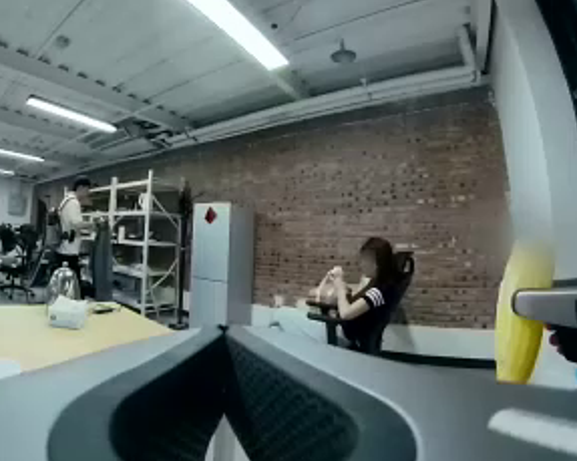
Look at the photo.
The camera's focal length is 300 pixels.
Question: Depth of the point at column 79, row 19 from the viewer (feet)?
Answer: ~5.4 feet

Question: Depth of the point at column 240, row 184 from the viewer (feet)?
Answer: ~12.3 feet

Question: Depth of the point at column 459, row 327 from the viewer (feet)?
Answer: ~8.8 feet

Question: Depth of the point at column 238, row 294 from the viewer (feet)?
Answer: ~10.7 feet

